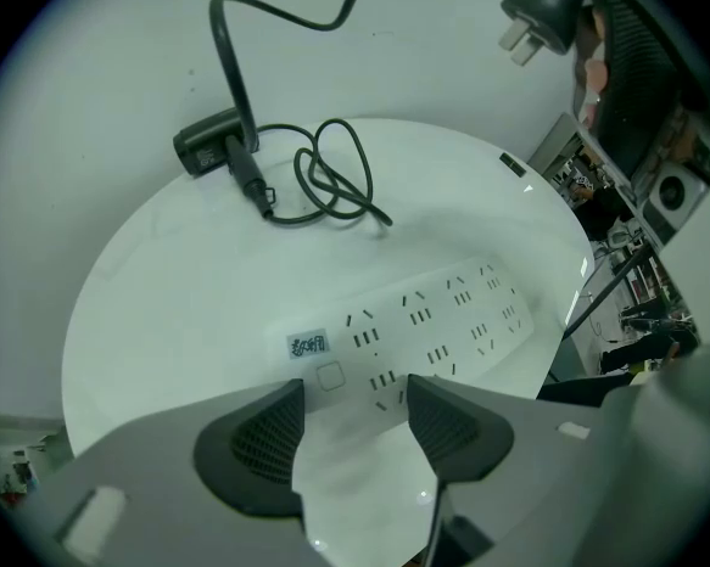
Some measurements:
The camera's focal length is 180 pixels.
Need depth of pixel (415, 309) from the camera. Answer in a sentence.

The distance between the camera and pixel (415, 309) comes out to 134 millimeters.

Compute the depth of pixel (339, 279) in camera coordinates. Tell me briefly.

Along the camera's viewing axis, pixel (339, 279) is 161 millimeters out.

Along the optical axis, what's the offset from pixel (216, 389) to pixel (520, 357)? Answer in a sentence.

How much farther pixel (520, 357) is than pixel (216, 389) from the camera: 23 millimeters.

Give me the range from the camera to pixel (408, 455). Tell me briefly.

Looking through the camera, pixel (408, 455) is about 103 millimeters away.

